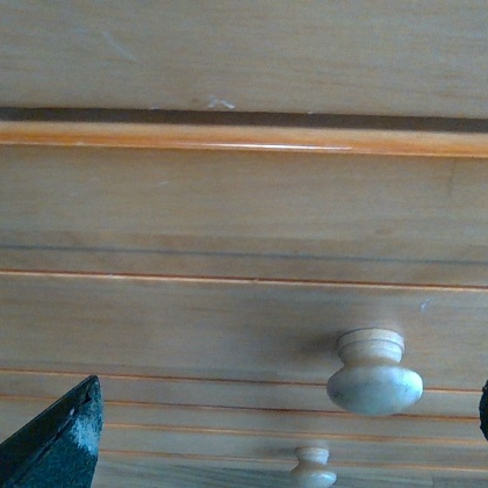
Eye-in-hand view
**Question:** am i left of the small round knob located at <372, 384>
**Answer:** Yep.

**Question:** How far does the hand need to go straight ahead to be even with the small round knob located at <372, 384>? Reply in plain English.
**Answer:** 1.2 cm or so.

